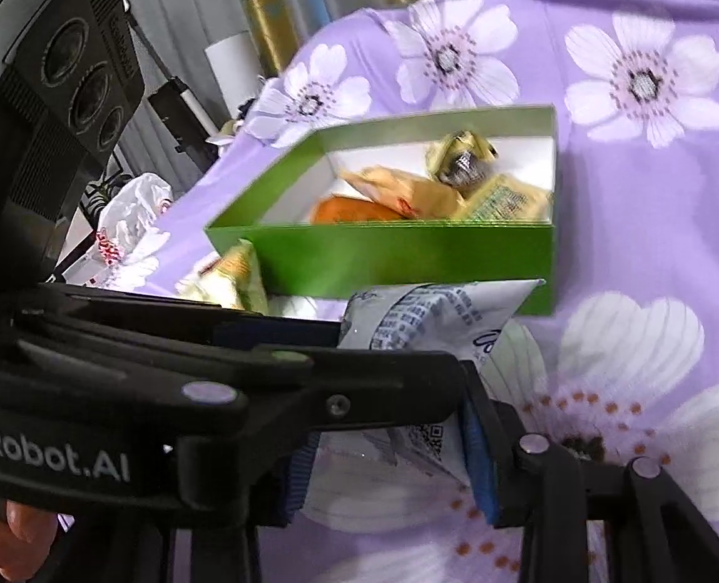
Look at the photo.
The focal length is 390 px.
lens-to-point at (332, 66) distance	620 mm.
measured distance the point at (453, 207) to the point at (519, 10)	365 mm.
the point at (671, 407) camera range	139 mm.
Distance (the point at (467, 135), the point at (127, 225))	822 mm.
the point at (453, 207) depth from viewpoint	313 mm.
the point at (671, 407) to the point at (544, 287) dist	100 mm.
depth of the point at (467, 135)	298 mm.
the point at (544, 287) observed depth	199 mm.
